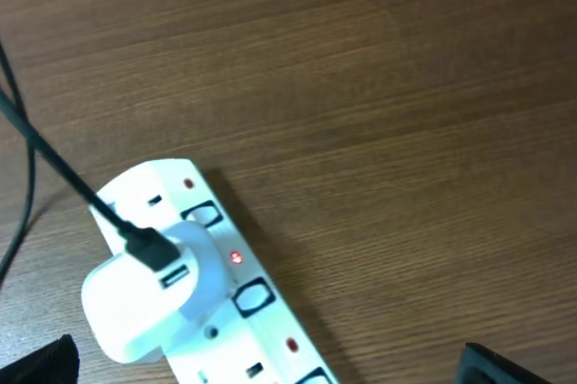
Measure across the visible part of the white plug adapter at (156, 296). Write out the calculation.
Physical span ≈ 6.6 cm
Edges: (92, 330), (222, 262)
Span in the image = √((222 - 92)² + (330 - 262)²) = 147 px
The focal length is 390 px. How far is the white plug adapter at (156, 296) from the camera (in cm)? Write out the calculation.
Depth = focal length · physical span / span in the image = 390 · 6.6 / 147 = 17.5 cm
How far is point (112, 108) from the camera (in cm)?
28.4
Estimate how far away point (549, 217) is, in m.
0.220
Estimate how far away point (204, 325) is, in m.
0.196
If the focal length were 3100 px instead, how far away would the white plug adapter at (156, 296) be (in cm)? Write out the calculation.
Depth = focal length · physical span / span in the image = 3100 · 6.6 / 147 = 139.2 cm
